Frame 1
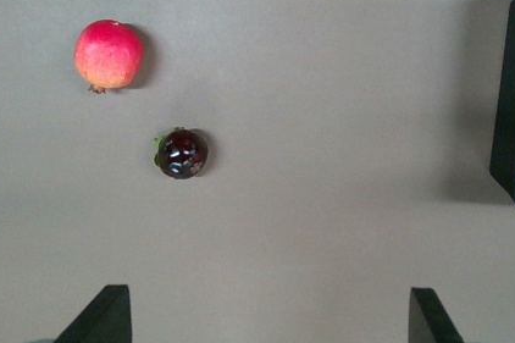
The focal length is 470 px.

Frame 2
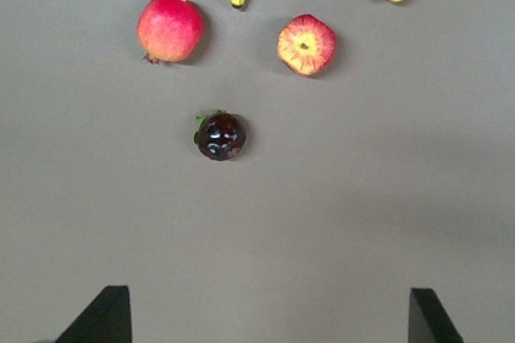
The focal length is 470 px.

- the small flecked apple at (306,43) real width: 65 mm
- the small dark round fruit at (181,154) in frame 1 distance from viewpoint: 557 mm
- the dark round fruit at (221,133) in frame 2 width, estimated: 60 mm
